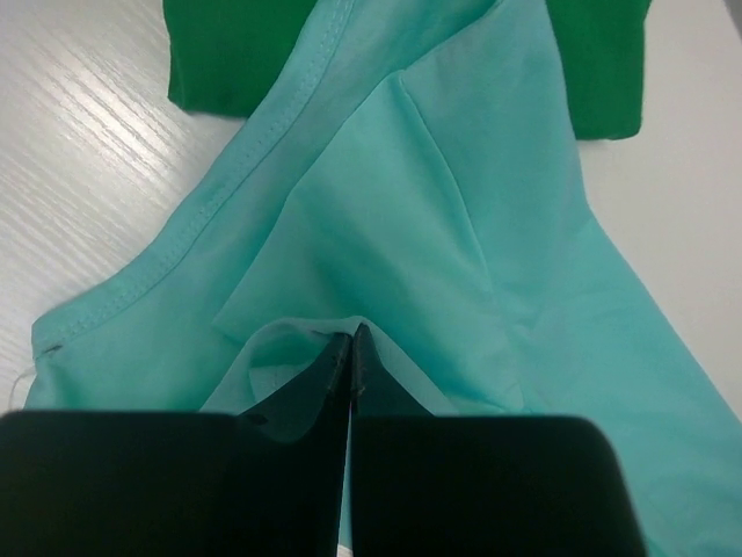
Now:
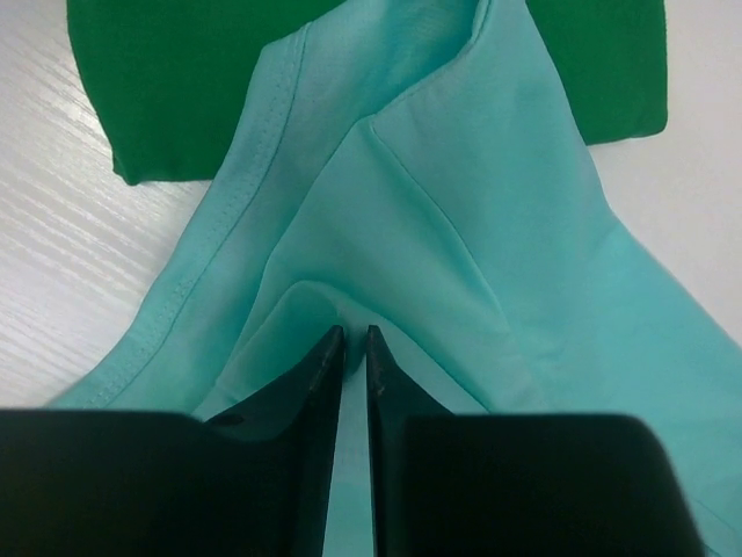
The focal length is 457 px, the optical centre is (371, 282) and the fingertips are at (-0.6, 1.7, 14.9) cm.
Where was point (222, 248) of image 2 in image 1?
[251, 175]
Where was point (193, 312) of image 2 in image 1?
[213, 233]
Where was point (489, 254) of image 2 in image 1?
[483, 213]
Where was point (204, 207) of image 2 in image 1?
[242, 134]
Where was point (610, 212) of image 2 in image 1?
[586, 202]
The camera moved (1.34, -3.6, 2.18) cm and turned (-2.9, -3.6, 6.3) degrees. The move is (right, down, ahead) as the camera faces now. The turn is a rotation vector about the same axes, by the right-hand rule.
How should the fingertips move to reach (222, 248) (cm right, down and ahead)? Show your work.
Match in image 1: (251, 175)
Lens distortion: small
Corrected for the turn = (251, 175) rotated by (2.9, 3.6, -6.3) degrees = (268, 164)
Shift in y = 164 - 248 = -84 px
Pixels from centre = 164 - 282 = -118 px
Depth = (focal length * move down - pixels from centre * move ahead) / shift = (457 * (-3.6) - (-118) * 2.18) / (-84) = (-1645.2 - (-257.24)) / (-84) = -1387.96 / (-84) = 16.5 cm
Right of the camera = (x - centre x) * depth / focal length = (222 - 371) * 16.5 / 457 = -5.4 cm
Down from the camera = (y - centre y) * depth / focal length = (248 - 282) * 16.5 / 457 = -1.2 cm
From the fingertips = (right, down, depth) - fingertips = (-5.4, -1.2, 16.5) - (-0.6, 1.7, 14.9) = (-4.8, -2.9, 1.6) cm
Between the fingers? no
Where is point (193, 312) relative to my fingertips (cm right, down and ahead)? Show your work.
Match in image 1: (213, 233)
Lens distortion: small
Corrected for the turn = (213, 233) rotated by (2.9, 3.6, -6.3) degrees = (238, 227)
Shift in y = 227 - 312 = -85 px
Pixels from centre = 227 - 282 = -55 px
Depth = (focal length * move down - pixels from centre * move ahead) / shift = (457 * (-3.6) - (-55) * 2.18) / (-85) = (-1645.2 - (-119.9)) / (-85) = -1525.3 / (-85) = 17.9 cm
Right of the camera = (x - centre x) * depth / focal length = (193 - 371) * 17.9 / 457 = -7.0 cm
Down from the camera = (y - centre y) * depth / focal length = (312 - 282) * 17.9 / 457 = 1.2 cm
From the fingertips = (right, down, depth) - fingertips = (-7.0, 1.2, 17.9) - (-0.6, 1.7, 14.9) = (-6.4, -0.5, 3.0) cm
Between the fingers? no
